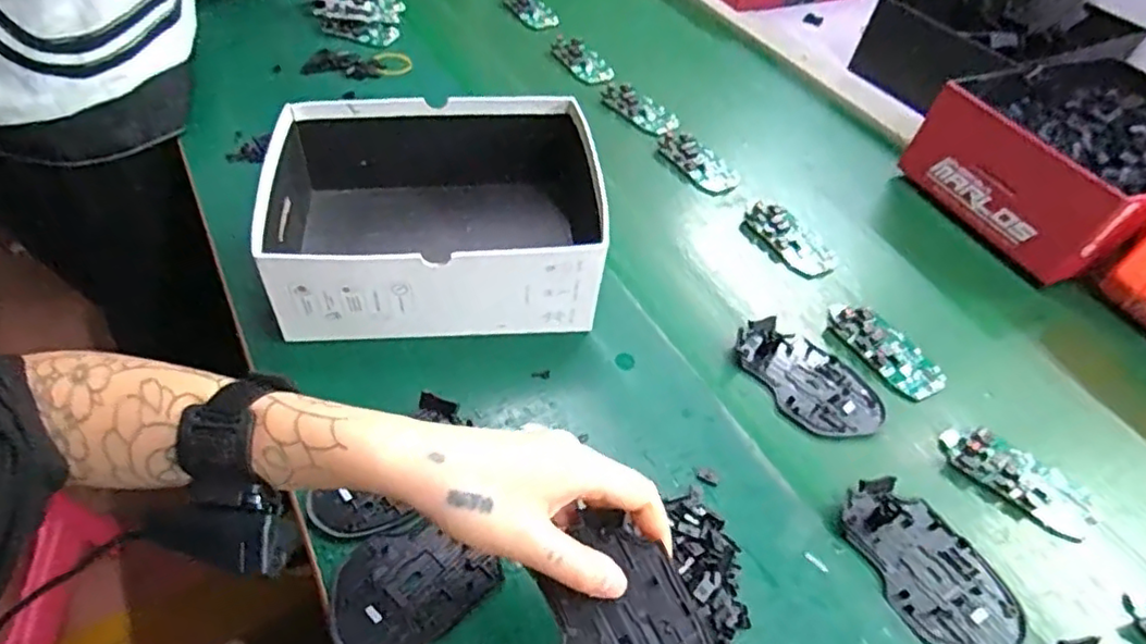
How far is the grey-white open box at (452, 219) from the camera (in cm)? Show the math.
Endpoints: (250, 221), (609, 221)
Real span ≈ 28.7 cm
Span in the image = 609 - 250 = 359 px
Focal length ≈ 670 px
Depth = focal length · real span / span in the image = 670 · 28.7 / 359 = 53.6 cm
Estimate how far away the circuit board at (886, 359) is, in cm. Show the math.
Endpoints: (836, 306), (932, 396)
Real span ≈ 10.5 cm
Span in the image = √((932 - 836)² + (396 - 306)²) = 132 px
Depth = focal length · real span / span in the image = 670 · 10.5 / 132 = 53.3 cm
